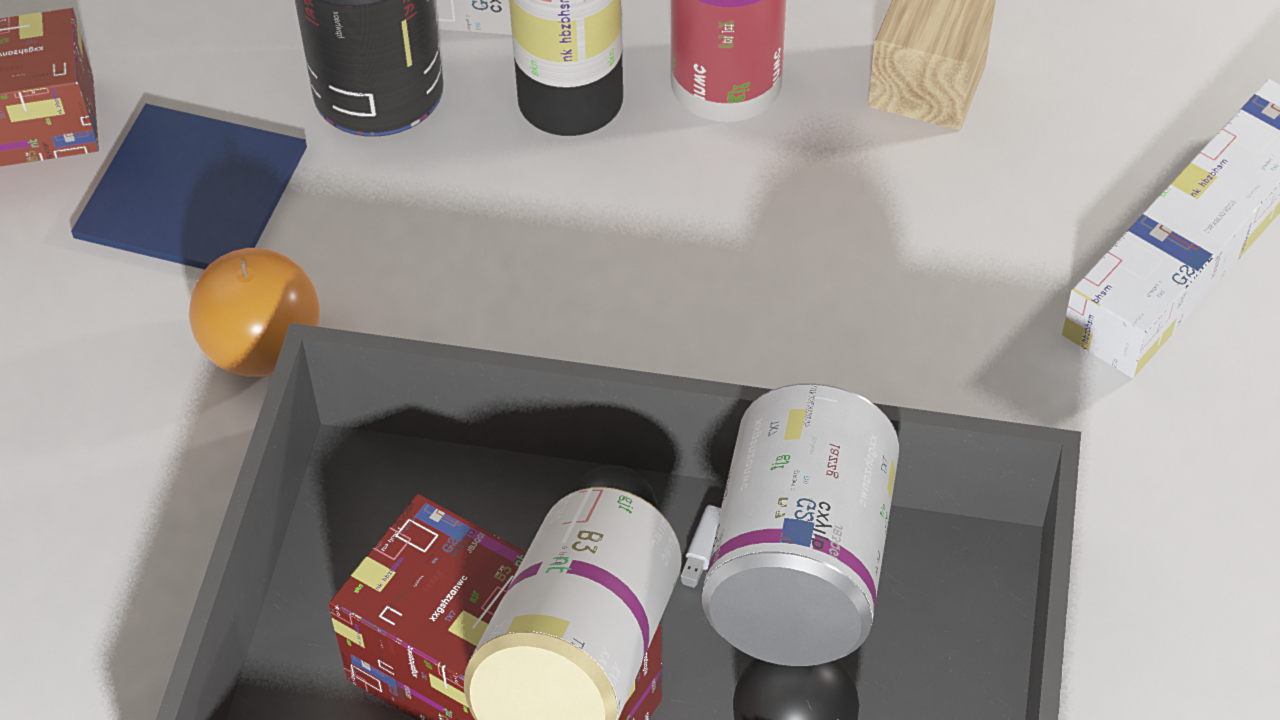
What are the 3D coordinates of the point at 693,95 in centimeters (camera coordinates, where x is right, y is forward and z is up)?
(3.0, 127.7, 14.7)

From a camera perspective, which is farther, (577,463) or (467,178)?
(467,178)

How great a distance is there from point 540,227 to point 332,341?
7.01 inches

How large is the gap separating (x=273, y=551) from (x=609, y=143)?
31.6 centimetres

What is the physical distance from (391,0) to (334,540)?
0.287 m

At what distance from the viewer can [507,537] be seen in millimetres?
1121

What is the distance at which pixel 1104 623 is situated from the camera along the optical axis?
1.091 m

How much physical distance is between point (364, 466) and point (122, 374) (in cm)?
14.3

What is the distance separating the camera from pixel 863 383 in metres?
1.177

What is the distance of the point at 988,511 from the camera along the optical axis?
1118 millimetres

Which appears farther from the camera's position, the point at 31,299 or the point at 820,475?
the point at 31,299

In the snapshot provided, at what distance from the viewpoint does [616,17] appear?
1231 mm

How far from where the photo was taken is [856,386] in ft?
3.857

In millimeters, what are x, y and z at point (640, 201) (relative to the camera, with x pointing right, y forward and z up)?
(0, 1251, 86)

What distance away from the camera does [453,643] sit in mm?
1004

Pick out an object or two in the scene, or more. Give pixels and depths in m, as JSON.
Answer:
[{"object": "tile", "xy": [189, 187], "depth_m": 1.253}, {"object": "plug", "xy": [701, 547], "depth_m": 1.103}]

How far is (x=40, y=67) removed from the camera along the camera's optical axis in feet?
4.065
